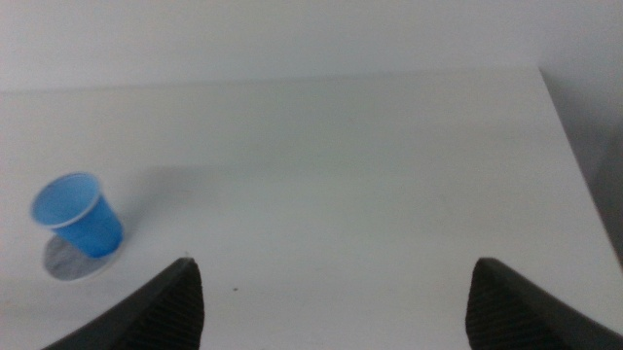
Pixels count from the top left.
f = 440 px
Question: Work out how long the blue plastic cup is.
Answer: Probably 91 mm.

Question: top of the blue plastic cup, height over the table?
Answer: Its top is 80 mm up.

